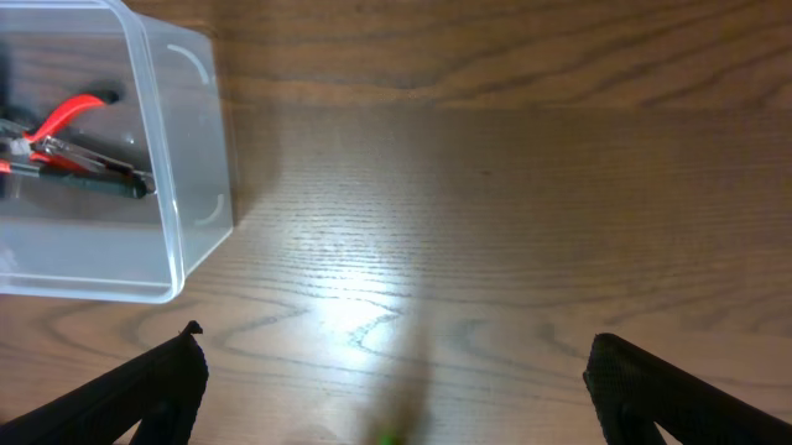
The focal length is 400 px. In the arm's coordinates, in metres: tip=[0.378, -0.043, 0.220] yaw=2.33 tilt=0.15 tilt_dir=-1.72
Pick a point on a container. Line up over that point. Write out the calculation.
Container: pixel (94, 246)
Going straight down, the gripper lands at: (421, 175)
Gap right in the picture ≈ -0.301 m
Gap up in the picture ≈ -0.074 m
Picture right, in the arm's axes = (cos(yaw), sin(yaw)) = (cos(2.33), sin(2.33)) = (-0.688, 0.725)
Picture up, in the arm's axes = (-sin(yaw), cos(yaw)) = (-0.725, -0.688)
Move = gap right × picture right + gap up × picture up = -0.301 × (-0.688, 0.725) + (-0.074) × (-0.725, -0.688) = (0.261, -0.167) m
New position = tip + move = (0.378, -0.043) + (0.261, -0.167) = (0.639, -0.210) m
Length of the move = √(0.261² + (-0.167)²) = 0.310 m
Lined up already (within 0.02 m)? 0.310 ≥ 0.02, so no
